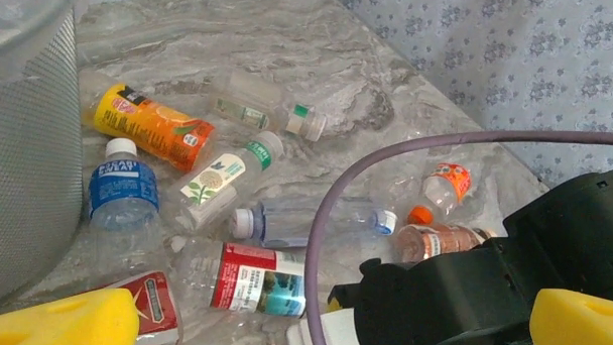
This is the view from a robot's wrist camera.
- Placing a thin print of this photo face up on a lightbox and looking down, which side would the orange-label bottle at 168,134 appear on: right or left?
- Left.
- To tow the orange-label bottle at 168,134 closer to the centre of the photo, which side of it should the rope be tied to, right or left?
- Right.
